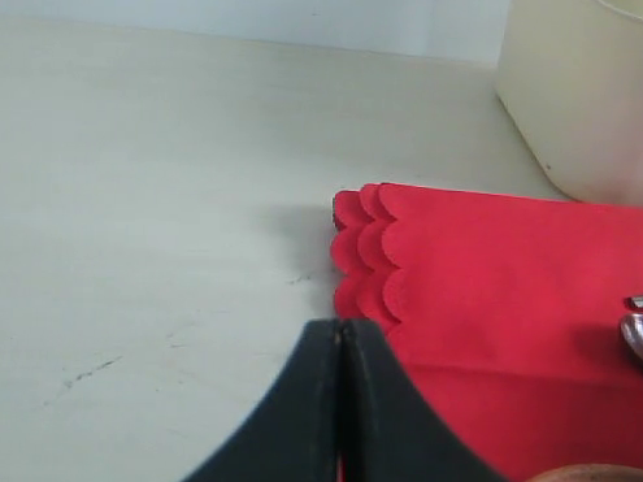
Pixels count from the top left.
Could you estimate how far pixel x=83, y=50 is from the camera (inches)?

The depth of pixel x=83, y=50 is 24.1 inches.

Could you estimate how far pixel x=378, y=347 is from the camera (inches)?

The depth of pixel x=378, y=347 is 4.1 inches.

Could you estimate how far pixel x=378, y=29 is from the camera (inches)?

The depth of pixel x=378, y=29 is 25.5 inches.

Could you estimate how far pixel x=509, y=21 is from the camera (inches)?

The depth of pixel x=509, y=21 is 21.9 inches.

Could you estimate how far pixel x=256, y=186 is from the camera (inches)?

The depth of pixel x=256, y=186 is 18.1 inches.

